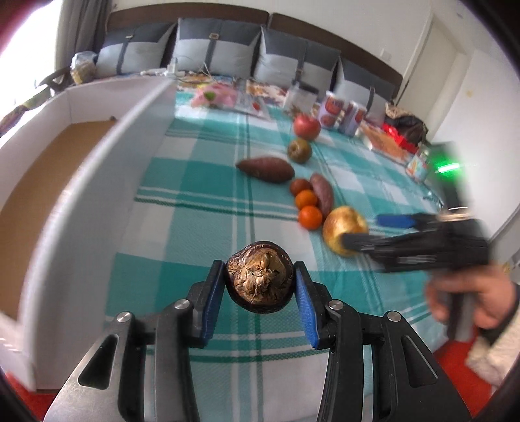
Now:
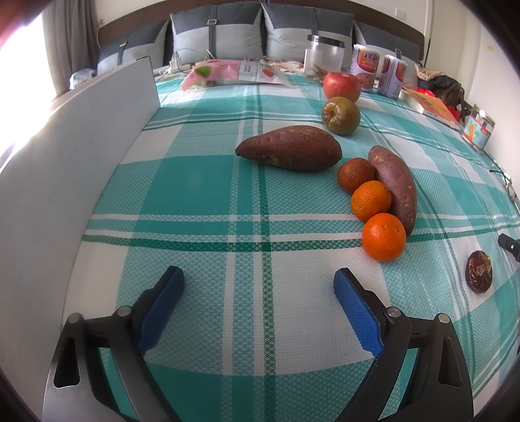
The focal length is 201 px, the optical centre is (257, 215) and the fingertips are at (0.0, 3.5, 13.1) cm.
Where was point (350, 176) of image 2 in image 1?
[296, 187]
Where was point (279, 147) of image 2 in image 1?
[260, 167]
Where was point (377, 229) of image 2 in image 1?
[306, 212]
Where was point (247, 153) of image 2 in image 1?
[242, 168]
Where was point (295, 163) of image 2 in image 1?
[268, 177]
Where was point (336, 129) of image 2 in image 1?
[294, 159]
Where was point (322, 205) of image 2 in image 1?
[280, 200]
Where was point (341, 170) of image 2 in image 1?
[292, 183]
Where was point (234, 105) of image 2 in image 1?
[231, 130]
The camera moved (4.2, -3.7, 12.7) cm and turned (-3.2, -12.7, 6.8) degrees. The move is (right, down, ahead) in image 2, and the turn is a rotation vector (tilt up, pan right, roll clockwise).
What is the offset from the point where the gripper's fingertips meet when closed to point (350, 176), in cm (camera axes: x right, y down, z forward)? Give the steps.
Match in image 1: (296, 187)
Lens distortion: too large to triangulate
Depth by eye ~ 13.7 cm
Right of the camera ~ 6.9 cm
Down from the camera ~ -2.9 cm
From the fingertips = (right, down, depth) - fingertips = (6.9, -2.9, 13.7) - (0.0, 3.5, 13.1) = (6.9, -6.4, 0.6) cm
Between the fingers? no
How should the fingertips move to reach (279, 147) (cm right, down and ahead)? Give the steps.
Match in image 1: (260, 167)
Lens distortion: small
Corrected for the turn = (260, 167) rotated by (3.2, 12.7, -6.8) degrees = (299, 151)
Disparity in x = 299 - 279 = 20 px
Pixels from centre = 299 - 257 = 42 px
Depth = (focal length * move right - pixels from centre * move ahead) / disparity = (201 * 4.2 - 42 * 12.7) / 20 = (844.2 - 533.4) / 20 = 310.8 / 20 = 15.5 cm
Right of the camera ~ 1.8 cm
Down from the camera ~ -5.5 cm
From the fingertips = (right, down, depth) - fingertips = (1.8, -5.5, 15.5) - (0.0, 3.5, 13.1) = (1.8, -9.0, 2.4) cm
Between the fingers? no
